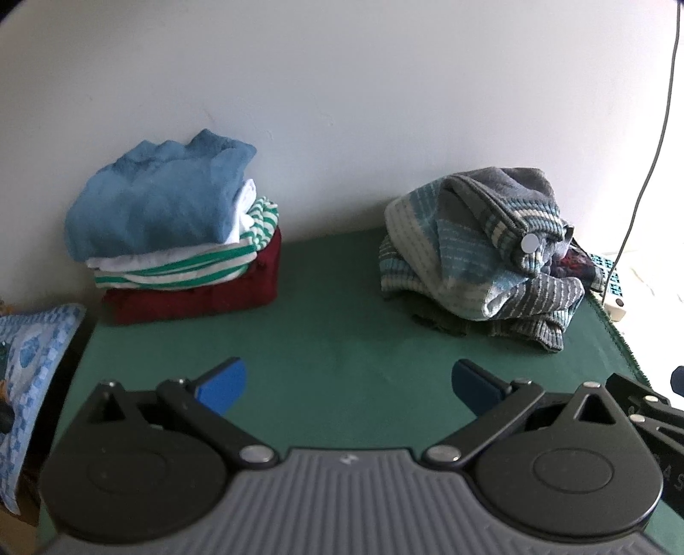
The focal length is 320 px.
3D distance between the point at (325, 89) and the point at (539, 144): 34cm.
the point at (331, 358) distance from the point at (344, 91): 34cm.
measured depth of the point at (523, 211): 31cm.
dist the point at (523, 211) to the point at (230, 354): 38cm.
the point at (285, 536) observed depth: 4cm.
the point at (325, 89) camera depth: 36cm.
